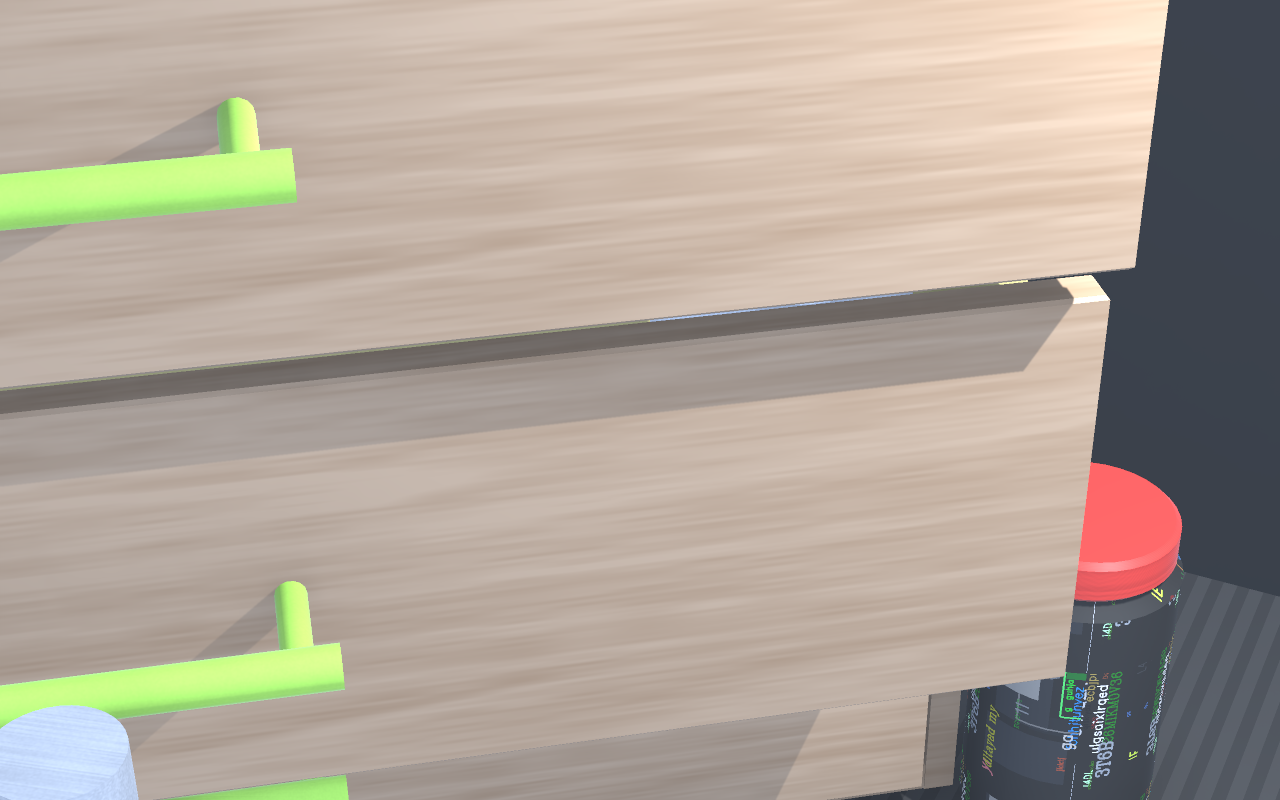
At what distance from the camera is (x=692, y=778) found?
2.462ft

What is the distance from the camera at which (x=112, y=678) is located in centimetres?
51.5

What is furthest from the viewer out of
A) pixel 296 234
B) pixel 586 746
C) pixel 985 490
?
pixel 586 746

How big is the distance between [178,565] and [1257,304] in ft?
5.362

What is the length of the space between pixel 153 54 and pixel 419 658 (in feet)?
0.588

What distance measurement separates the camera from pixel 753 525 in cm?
56.6

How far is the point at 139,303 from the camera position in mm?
487

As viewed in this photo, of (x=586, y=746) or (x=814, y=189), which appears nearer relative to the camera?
(x=814, y=189)

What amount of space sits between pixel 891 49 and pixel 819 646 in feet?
0.569

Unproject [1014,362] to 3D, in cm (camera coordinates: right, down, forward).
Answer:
(9.2, -0.9, 55.5)

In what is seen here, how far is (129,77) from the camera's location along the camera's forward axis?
0.460 metres

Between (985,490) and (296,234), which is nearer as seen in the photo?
(296,234)

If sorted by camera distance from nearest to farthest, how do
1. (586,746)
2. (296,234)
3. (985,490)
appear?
(296,234) → (985,490) → (586,746)

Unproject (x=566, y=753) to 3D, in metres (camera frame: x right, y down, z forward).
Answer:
(-0.024, 0.115, 0.734)

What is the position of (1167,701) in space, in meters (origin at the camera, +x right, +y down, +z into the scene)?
(0.193, 0.110, 0.828)

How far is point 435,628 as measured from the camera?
564mm

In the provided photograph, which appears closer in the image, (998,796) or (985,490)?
(985,490)

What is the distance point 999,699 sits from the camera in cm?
73.2

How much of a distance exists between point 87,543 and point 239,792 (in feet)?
0.556

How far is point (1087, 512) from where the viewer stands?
0.715m

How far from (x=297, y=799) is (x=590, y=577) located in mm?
163

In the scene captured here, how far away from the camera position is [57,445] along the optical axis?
515 mm

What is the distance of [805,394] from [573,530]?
0.217ft
